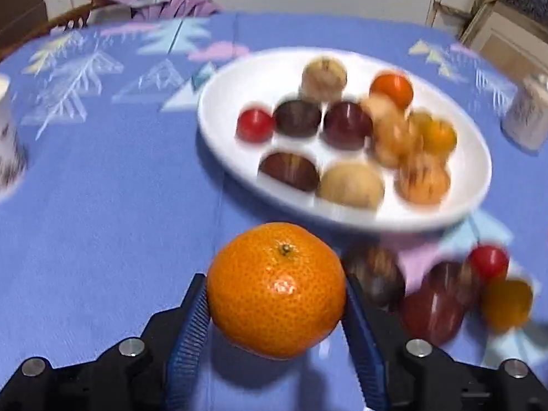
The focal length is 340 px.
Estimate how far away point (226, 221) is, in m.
0.225
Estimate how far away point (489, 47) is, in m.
1.149
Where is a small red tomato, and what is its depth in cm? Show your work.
Position in the image: (256, 125)
Opposite edges: (237, 123), (274, 127)
Size in the image = sqrt((274 - 237)^2 + (127 - 123)^2) = 37 px
Physical size ≈ 2.9 cm
Distance = focal length * physical size / size in the image = 340 * 2.9 / 37 = 26.6 cm
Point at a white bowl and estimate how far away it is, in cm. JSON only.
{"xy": [265, 78], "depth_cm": 33.0}
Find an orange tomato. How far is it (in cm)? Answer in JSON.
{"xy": [388, 83], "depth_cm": 29.9}
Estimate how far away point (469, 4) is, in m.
1.218
